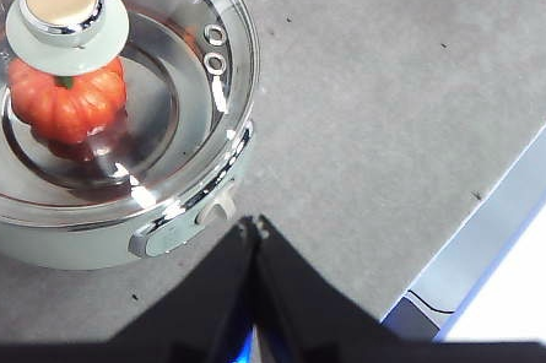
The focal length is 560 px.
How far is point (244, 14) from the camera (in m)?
0.403
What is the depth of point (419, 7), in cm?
59.6
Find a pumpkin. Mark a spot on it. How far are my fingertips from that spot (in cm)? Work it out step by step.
Where the fingertips would meet: pixel (252, 234), depth ≈ 13.3 cm
Pumpkin: pixel (65, 109), depth ≈ 39.0 cm
Ahead = object depth - fingertip depth = 39.0 - 13.3 = 25.7 cm
Right of the fingertips ≈ -13.1 cm
Down from the fingertips ≈ -3.6 cm
Total distance = √(ahead² + right² + down²) = √(25.7² + (-13.1)² + (-3.6)²) = 29.1 cm
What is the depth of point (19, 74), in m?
0.391
